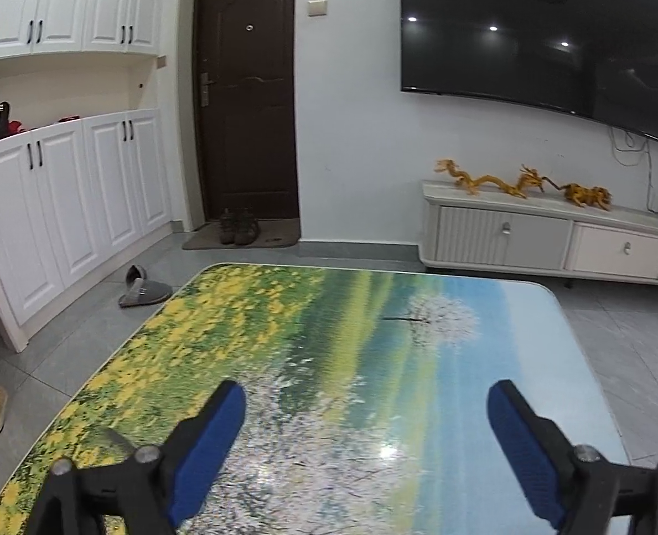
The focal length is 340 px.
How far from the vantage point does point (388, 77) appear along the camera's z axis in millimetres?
1321

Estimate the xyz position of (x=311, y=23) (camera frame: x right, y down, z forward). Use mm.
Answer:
(-117, -1135, 1287)

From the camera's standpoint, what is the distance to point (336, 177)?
158.4 cm

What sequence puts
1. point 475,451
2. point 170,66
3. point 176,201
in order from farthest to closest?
point 176,201 > point 170,66 > point 475,451

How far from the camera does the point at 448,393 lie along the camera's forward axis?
0.29 metres

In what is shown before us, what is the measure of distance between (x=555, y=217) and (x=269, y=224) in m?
1.76

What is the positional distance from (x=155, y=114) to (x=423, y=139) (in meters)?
1.78

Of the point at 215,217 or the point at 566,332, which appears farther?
the point at 215,217

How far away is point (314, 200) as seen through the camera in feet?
5.46

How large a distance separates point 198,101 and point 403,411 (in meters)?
2.54

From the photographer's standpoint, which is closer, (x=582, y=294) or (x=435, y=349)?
(x=435, y=349)

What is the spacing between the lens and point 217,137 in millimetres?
2253

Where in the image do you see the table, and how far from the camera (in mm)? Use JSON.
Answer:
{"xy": [317, 359], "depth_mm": 356}

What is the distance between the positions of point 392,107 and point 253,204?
52.39 inches

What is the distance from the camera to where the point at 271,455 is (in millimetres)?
247

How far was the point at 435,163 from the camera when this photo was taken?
1.44 metres

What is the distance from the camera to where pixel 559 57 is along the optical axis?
1.02 meters

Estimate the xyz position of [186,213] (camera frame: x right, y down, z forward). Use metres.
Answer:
(-1.041, -0.398, 2.299)
